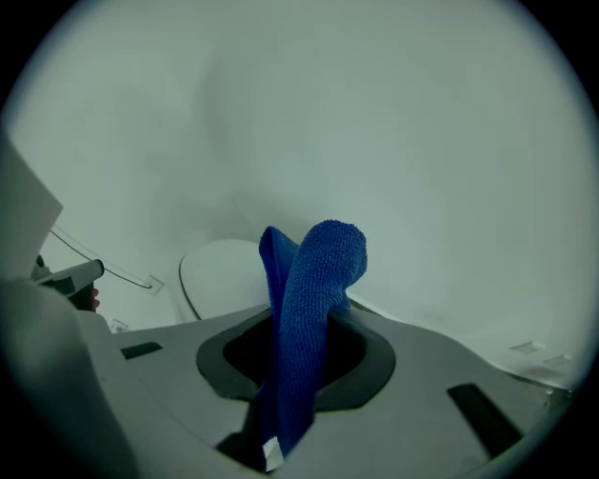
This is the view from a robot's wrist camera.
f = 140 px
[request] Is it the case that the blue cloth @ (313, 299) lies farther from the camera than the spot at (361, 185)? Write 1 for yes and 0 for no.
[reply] 0
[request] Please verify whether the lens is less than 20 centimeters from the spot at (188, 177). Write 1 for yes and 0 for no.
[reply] 0
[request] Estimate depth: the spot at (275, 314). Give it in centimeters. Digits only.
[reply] 8.7
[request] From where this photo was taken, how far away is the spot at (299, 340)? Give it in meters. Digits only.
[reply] 0.071
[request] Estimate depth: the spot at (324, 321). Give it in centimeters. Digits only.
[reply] 7.7
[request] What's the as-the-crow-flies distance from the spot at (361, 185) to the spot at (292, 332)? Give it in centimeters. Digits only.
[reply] 24.7
